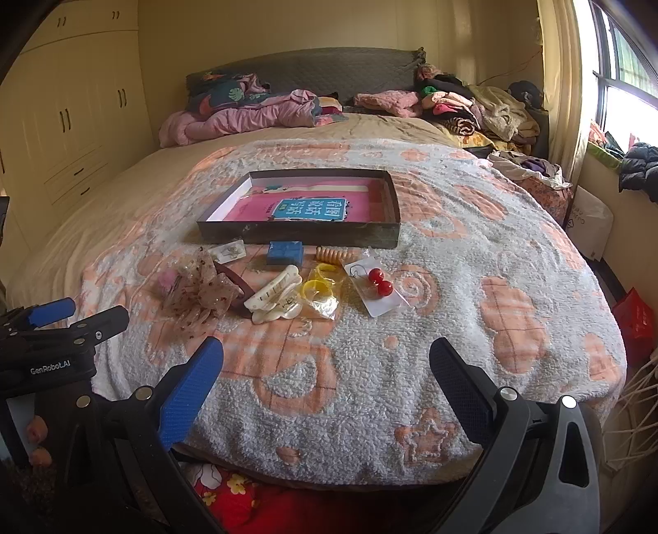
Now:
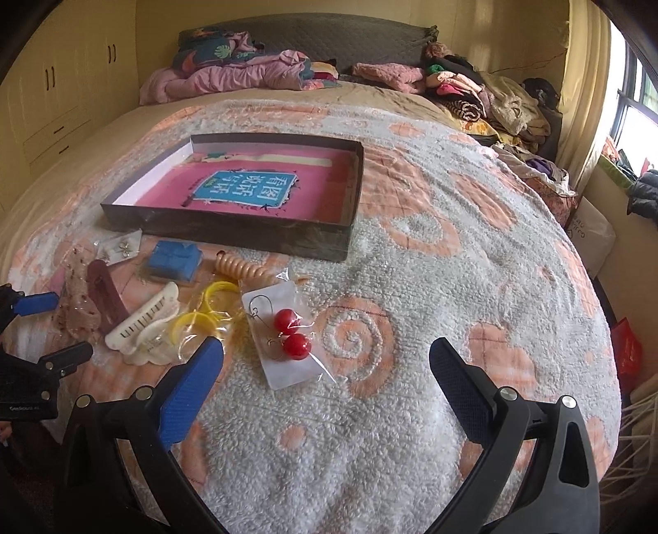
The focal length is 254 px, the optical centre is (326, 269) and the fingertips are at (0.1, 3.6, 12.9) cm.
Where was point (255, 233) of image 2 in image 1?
[338, 234]
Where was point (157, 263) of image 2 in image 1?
[275, 255]
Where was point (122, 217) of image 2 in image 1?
[215, 233]
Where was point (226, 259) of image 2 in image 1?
[324, 250]
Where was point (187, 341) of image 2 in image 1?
[315, 294]
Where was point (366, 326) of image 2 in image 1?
[418, 279]
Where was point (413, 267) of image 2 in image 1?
[439, 246]
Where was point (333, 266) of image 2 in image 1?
[390, 251]
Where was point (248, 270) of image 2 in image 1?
[340, 254]
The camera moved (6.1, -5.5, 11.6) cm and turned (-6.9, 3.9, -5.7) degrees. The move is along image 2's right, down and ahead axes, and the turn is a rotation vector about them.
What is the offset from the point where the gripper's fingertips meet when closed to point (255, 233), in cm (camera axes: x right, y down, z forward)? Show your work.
In image 1: (338, 234)
Lens distortion: small
Without the rotation = (338, 234) rotated by (6.9, -3.9, 5.7) degrees = (326, 203)
Parallax in x = 326 - 255 = 71 px
Pixels from centre = 326 - 326 = 0 px
Depth = (focal length × move right - pixels from centre × move ahead) / parallax = (254 × 6.1 - 0 × 11.6) / 71 = (1549.4 - 0) / 71 = 1549.4 / 71 = 21.8 cm
Right of the camera ≈ -6.3 cm
Down from the camera ≈ -3.2 cm
Offset = (right, down, depth) - fingertips = (-6.3, -3.2, 21.8) - (0.1, 3.6, 12.9) = (-6.4, -6.8, 8.9) cm
Between the fingers? no
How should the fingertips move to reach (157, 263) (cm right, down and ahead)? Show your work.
In image 1: (275, 255)
Lens distortion: too large to triangulate
Depth by eye ≈ 17.3 cm
Right of the camera ≈ -13.8 cm
Down from the camera ≈ -0.5 cm
Offset = (right, down, depth) - fingertips = (-13.8, -0.5, 17.3) - (0.1, 3.6, 12.9) = (-13.9, -4.1, 4.4) cm
Between the fingers? no
